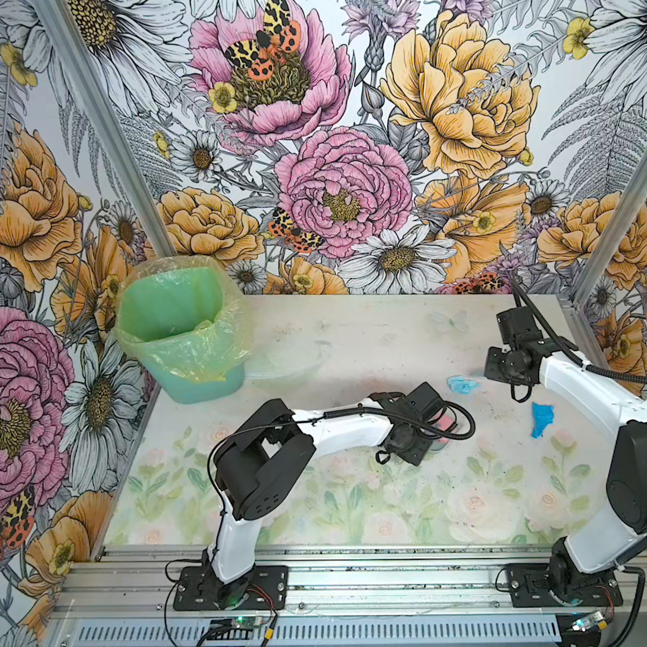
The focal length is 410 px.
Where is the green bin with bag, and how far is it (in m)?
(188, 319), 1.000 m
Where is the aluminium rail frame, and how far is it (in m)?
(346, 595), 0.748 m
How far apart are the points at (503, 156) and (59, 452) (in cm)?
109.4
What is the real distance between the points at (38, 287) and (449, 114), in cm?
85.2
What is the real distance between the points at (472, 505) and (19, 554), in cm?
80.2
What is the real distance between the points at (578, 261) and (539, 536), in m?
0.771
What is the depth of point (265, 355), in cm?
109.7
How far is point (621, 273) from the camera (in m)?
1.080
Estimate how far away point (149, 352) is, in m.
0.791
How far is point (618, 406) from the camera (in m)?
0.517
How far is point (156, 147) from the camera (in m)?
0.911
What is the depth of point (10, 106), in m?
0.640
